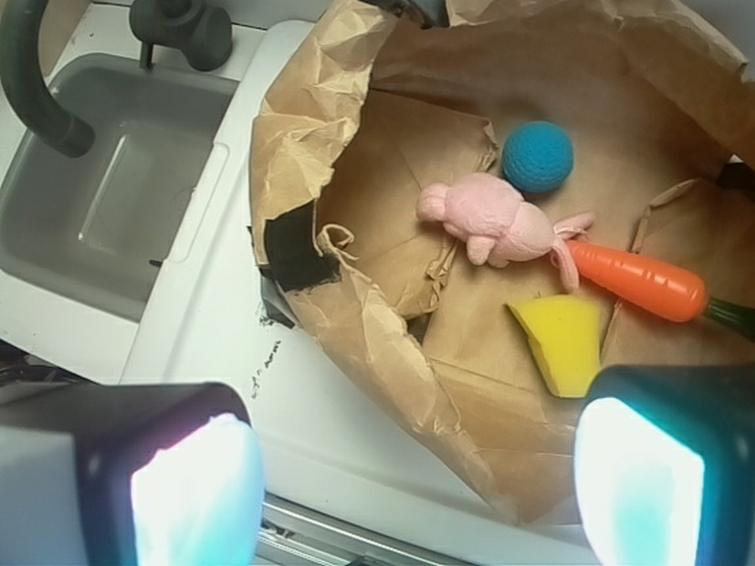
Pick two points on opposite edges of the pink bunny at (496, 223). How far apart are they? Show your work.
Real size ≈ 8.7 cm
Edges: (419, 198), (566, 247)
Size in the image = √((566 − 419)² + (247 − 198)²) = 155 px
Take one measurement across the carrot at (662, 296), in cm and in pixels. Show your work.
Real size ≈ 2.8 cm
Edges: (656, 314), (673, 266)
Size in the image = √((673 − 656)² + (314 − 266)²) = 51 px
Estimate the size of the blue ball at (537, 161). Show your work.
Real size ≈ 4.1 cm
Edges: (537, 121), (537, 192)
Size in the image = 192 − 121 = 71 px
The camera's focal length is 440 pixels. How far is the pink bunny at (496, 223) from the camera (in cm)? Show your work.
Distance from the camera = focal length × real size ÷ size in the image = 440 × 8.7 ÷ 155 = 24.7 cm
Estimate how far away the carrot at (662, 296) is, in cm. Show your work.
Distance from the camera = focal length × real size ÷ size in the image = 440 × 2.8 ÷ 51 = 24.2 cm
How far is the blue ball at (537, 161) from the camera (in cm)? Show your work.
Distance from the camera = focal length × real size ÷ size in the image = 440 × 4.1 ÷ 71 = 25.4 cm
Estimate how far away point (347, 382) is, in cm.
25.3
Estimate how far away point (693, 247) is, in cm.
25.2
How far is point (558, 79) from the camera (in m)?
0.255
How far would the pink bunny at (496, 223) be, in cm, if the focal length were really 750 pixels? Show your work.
Distance from the camera = focal length × real size ÷ size in the image = 750 × 8.7 ÷ 155 = 42.1 cm
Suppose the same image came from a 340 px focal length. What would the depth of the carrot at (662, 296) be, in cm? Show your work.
Distance from the camera = focal length × real size ÷ size in the image = 340 × 2.8 ÷ 51 = 18.7 cm
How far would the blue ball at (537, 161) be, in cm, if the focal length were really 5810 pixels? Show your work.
Distance from the camera = focal length × real size ÷ size in the image = 5810 × 4.1 ÷ 71 = 335.5 cm
